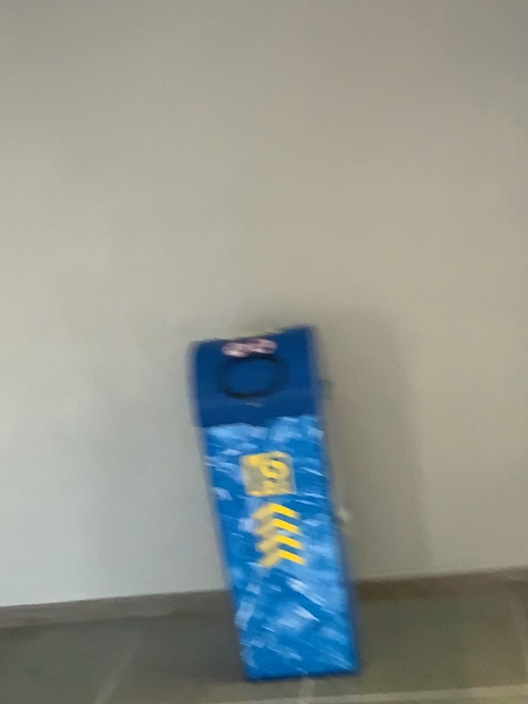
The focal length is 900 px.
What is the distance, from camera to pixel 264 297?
10.4ft

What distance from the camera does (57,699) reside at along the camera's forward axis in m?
2.90

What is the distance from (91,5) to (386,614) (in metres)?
2.32

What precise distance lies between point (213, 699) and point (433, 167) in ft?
6.04

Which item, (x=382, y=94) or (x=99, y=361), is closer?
(x=382, y=94)

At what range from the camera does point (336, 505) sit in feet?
10.8

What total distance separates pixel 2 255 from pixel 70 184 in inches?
14.8

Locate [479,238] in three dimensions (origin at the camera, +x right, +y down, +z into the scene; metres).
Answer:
(0.71, -0.37, 3.02)

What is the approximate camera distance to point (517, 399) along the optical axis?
3095 millimetres

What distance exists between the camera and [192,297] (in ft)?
10.5

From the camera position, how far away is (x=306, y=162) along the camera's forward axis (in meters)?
3.06

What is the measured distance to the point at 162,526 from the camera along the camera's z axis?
3.40 meters

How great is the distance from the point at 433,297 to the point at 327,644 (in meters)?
1.19

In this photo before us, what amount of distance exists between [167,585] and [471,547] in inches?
45.4

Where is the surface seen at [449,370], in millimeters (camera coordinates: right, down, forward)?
(635, 62, 3114)

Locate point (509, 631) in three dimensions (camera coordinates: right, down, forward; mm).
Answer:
(791, 903, 2910)

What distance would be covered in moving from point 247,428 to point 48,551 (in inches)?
50.1

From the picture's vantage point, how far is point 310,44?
2.98m

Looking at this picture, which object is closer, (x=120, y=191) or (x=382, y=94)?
(x=382, y=94)

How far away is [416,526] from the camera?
10.6 feet
